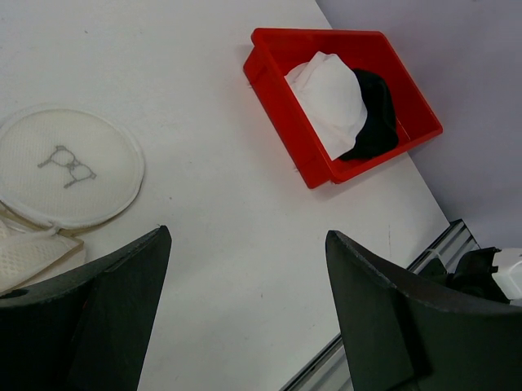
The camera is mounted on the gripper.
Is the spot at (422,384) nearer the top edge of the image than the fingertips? No.
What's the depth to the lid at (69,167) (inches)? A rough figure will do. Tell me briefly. The camera is separated from the lid at (69,167) by 15 inches.
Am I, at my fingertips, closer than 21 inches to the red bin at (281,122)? yes
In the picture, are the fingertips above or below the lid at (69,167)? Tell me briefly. The fingertips appear below the lid at (69,167) in the picture.
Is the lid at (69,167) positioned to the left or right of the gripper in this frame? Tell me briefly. From the hand's current position, the lid at (69,167) is to the left.
